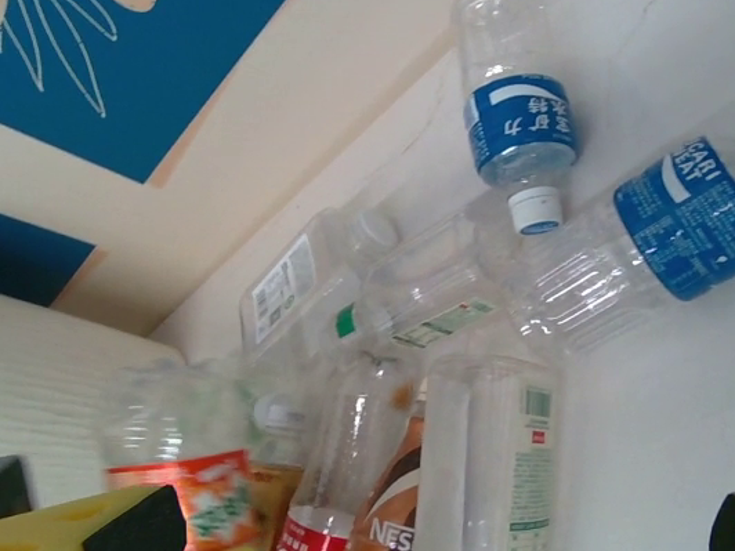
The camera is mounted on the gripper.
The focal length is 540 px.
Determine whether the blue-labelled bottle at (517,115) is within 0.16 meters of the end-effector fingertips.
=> nope
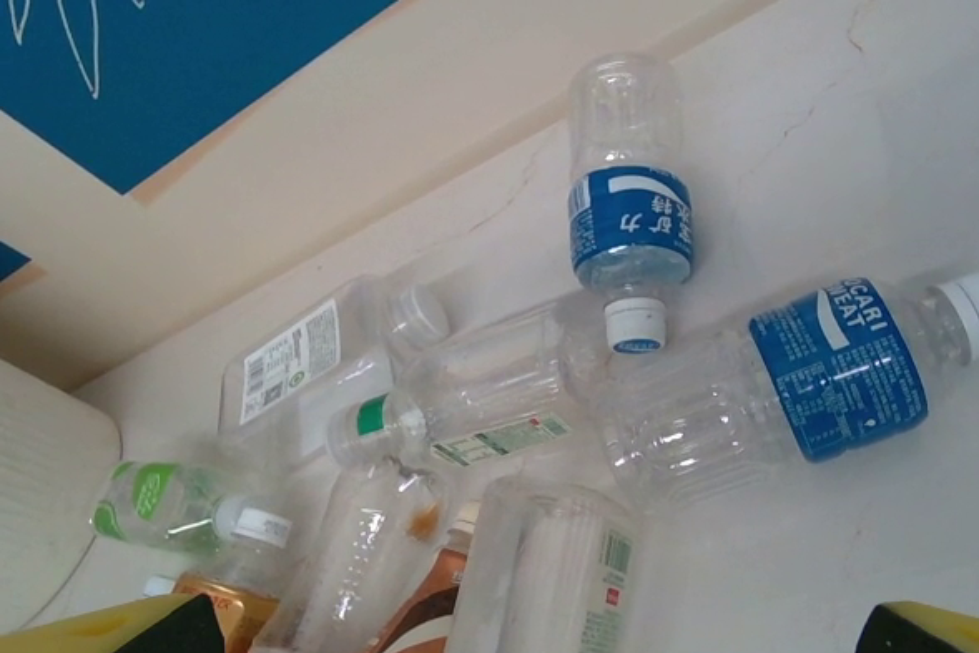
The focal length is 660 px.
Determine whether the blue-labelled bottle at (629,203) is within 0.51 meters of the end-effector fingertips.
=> yep
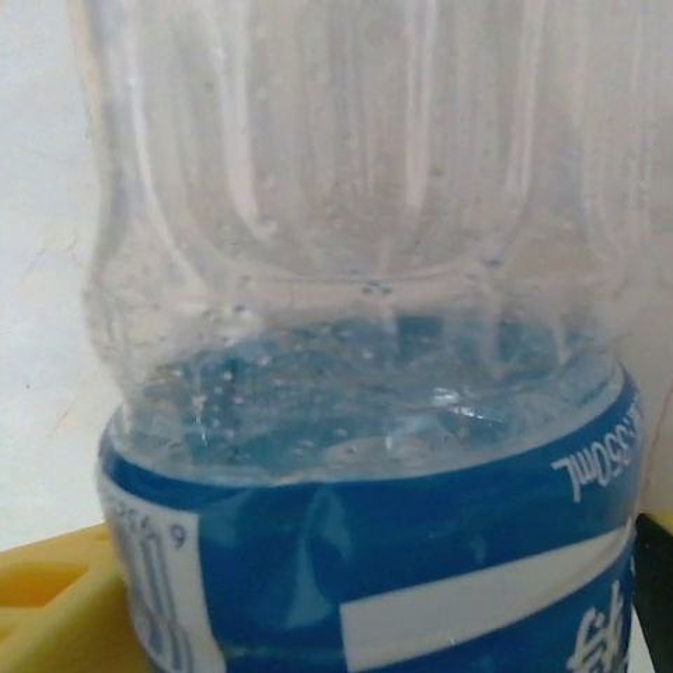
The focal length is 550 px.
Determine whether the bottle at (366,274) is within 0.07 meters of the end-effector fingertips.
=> yep
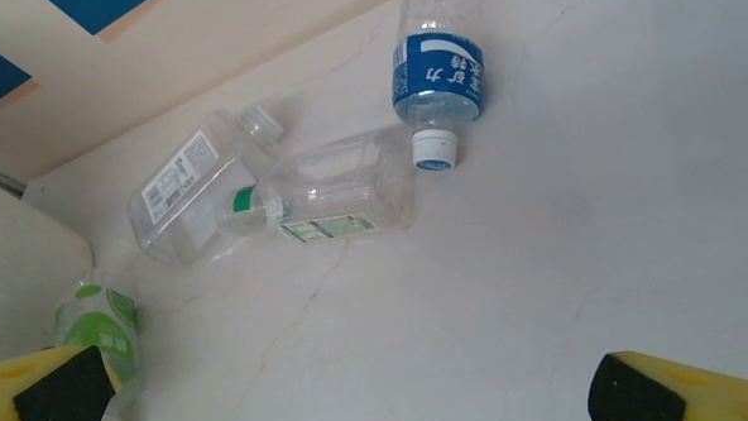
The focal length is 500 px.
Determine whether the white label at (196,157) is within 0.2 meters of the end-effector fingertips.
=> nope
